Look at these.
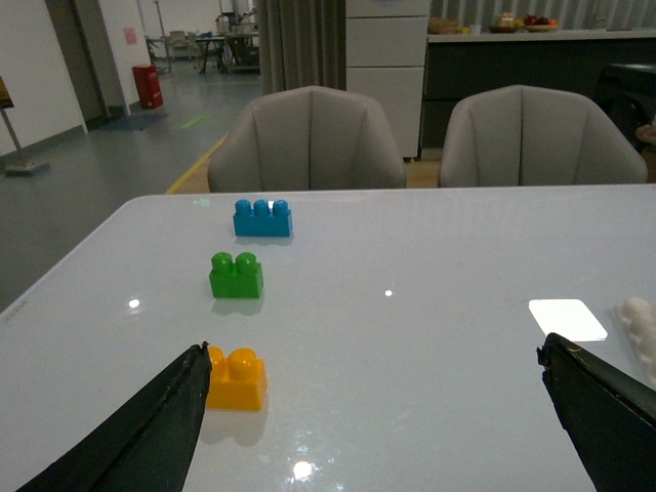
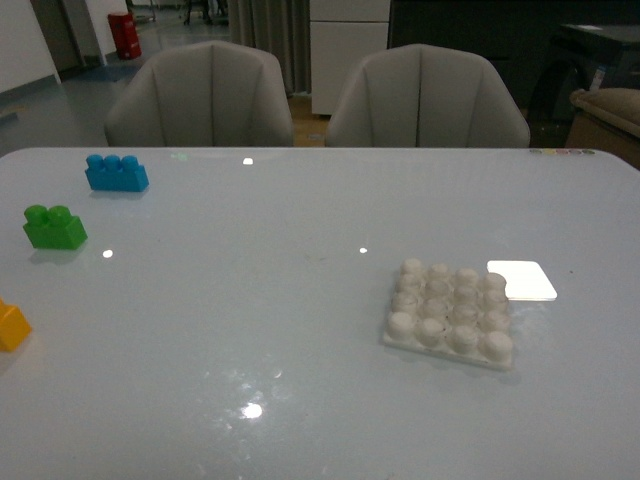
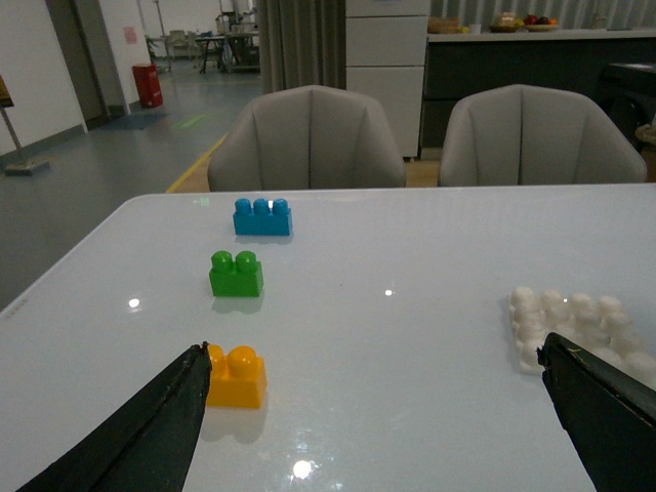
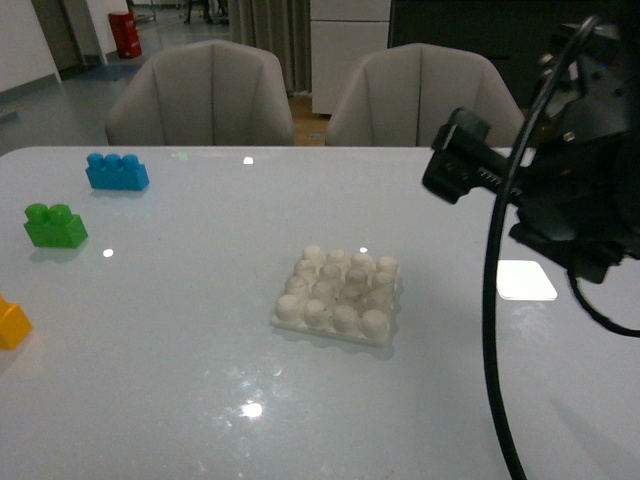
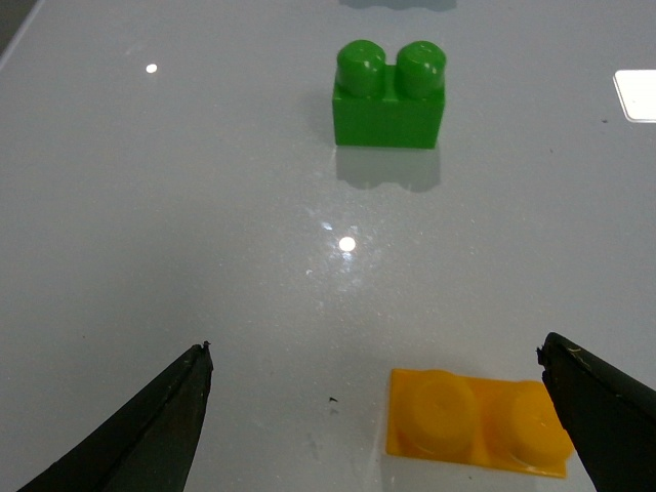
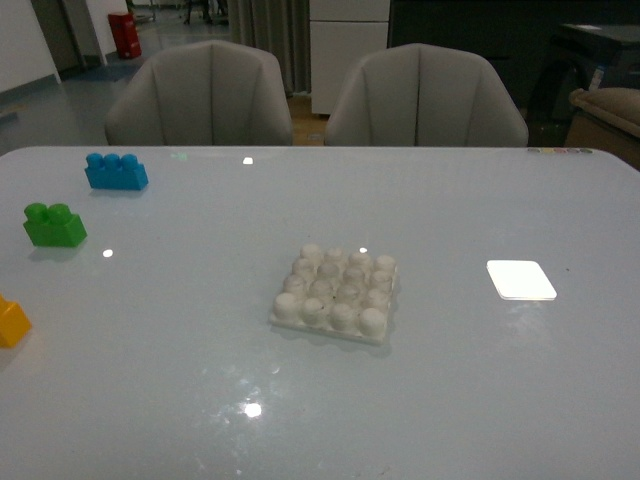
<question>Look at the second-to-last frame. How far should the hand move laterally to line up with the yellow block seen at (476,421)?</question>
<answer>Right by 4 cm</answer>
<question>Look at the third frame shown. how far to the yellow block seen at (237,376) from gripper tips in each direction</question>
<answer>Left by 9 cm; down by 22 cm; forward by 19 cm</answer>
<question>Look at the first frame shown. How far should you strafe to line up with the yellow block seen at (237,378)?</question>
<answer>Left by 9 cm</answer>
